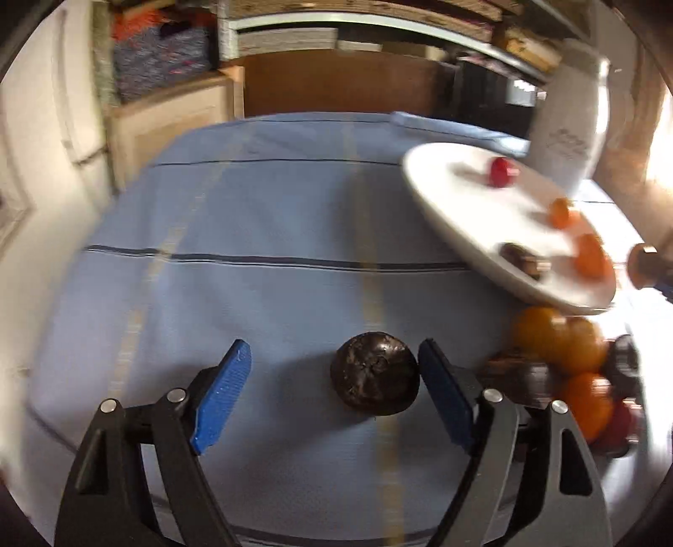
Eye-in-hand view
Between the surface at 301,59 and the surface at 219,210, the greater distance from the camera belongs to the surface at 301,59.
Between the surface at 308,202 and the surface at 172,92, the one closer to the camera is the surface at 308,202.
Checking the surface at 536,269 against the surface at 483,215, the farther from the camera turns out to be the surface at 483,215.
The depth at the surface at 424,465 is 3.7 inches.
The straight-line distance between the surface at 301,59 and the surface at 536,269 is 41.2 inches.
